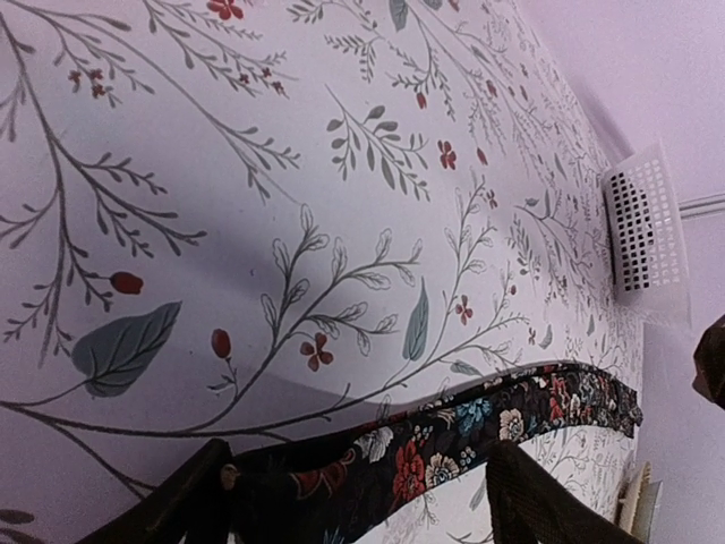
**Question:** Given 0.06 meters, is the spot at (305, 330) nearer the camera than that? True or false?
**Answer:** False.

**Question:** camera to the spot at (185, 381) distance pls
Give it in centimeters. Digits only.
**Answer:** 9.3

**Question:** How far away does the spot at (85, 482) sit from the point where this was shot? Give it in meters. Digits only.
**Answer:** 0.069

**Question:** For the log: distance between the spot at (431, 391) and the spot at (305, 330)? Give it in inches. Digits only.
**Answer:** 2.7

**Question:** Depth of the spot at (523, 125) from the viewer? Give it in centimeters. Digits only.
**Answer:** 28.1

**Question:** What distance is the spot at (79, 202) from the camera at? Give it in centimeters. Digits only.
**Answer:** 7.9

